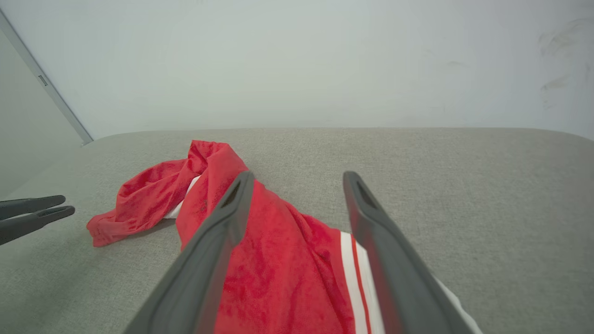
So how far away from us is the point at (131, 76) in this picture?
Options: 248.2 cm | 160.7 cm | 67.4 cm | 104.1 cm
67.4 cm
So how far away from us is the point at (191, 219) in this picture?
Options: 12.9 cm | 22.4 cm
22.4 cm
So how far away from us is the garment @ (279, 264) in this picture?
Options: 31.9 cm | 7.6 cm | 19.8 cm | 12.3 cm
19.8 cm
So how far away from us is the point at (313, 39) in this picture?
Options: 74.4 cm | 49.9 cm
49.9 cm
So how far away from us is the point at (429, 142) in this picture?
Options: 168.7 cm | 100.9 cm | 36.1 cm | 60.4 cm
36.1 cm
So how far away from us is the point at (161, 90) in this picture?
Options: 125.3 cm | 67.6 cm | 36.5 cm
67.6 cm
